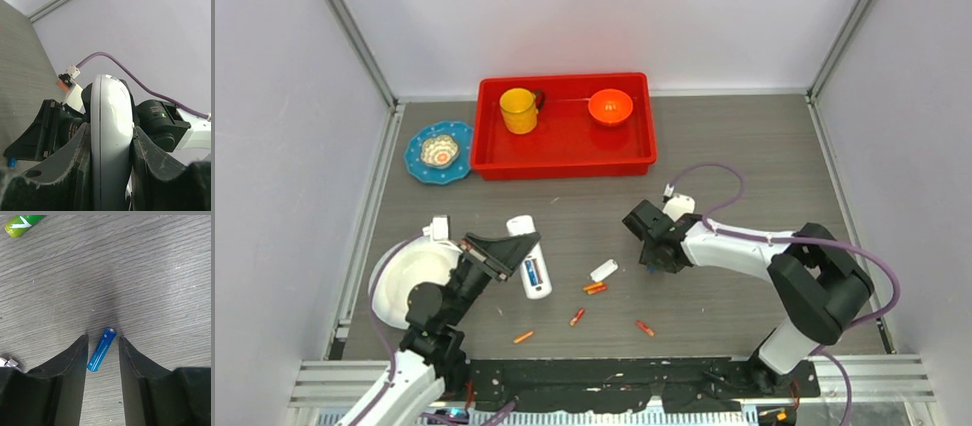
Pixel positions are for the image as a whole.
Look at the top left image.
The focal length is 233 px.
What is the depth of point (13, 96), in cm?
51.6
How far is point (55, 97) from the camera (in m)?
0.750
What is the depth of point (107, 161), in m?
0.099
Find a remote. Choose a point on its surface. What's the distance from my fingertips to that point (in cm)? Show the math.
Where the fingertips would meet: pixel (111, 128), depth ~ 14.9 cm
Remote: pixel (111, 105), depth ~ 10.0 cm
Forward = object depth - fingertip depth = 10.0 - 14.9 = -4.9 cm
Right of the fingertips ~ 0.1 cm
Down from the fingertips ~ -1.6 cm
Distance = sqrt(forward**2 + right**2 + down**2) = sqrt((-4.9)**2 + 0.1**2 + (-1.6)**2) = 5.2 cm
